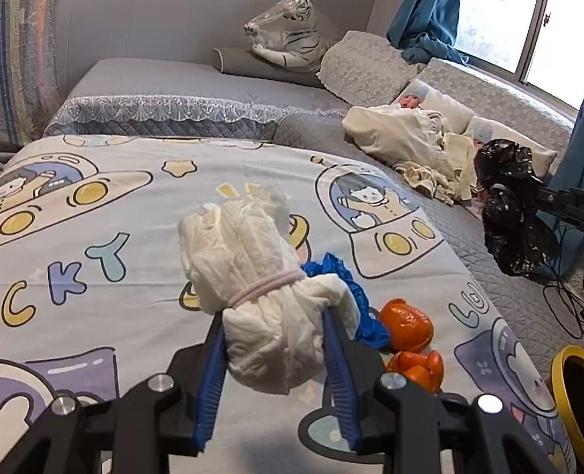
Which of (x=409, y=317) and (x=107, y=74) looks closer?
(x=409, y=317)

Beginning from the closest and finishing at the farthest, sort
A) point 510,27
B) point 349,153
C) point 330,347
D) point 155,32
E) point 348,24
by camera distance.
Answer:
1. point 330,347
2. point 349,153
3. point 510,27
4. point 155,32
5. point 348,24

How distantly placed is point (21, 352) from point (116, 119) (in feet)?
3.805

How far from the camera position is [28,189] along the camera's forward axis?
0.343 metres

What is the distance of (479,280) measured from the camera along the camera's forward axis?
69.4cm

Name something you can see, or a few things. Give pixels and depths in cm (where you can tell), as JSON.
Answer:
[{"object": "yellow-rimmed bin", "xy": [581, 411]}, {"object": "tiger plush", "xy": [286, 36], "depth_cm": 187.3}, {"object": "cartoon bedsheet", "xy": [60, 250], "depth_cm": 28.5}, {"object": "black bag", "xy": [511, 213], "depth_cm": 23.6}, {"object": "blue crumpled scrap", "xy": [350, 288]}, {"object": "rolled white diaper", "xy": [253, 282], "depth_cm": 11.6}]

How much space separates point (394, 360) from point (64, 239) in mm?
359

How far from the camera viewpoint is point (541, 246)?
0.740ft

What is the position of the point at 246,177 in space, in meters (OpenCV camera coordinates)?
(-0.069, -0.092, 0.498)

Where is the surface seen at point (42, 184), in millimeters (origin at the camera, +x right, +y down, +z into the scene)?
(-345, -75, 359)

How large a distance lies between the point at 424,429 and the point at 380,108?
131.9cm

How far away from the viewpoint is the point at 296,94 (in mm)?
1719

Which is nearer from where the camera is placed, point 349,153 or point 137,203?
point 137,203

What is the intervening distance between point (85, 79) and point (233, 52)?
96.2 centimetres

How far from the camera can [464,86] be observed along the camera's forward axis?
1.299 m

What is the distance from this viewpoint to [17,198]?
32.2 cm

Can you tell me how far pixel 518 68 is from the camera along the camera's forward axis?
1.357m

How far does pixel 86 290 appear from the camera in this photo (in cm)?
26.1
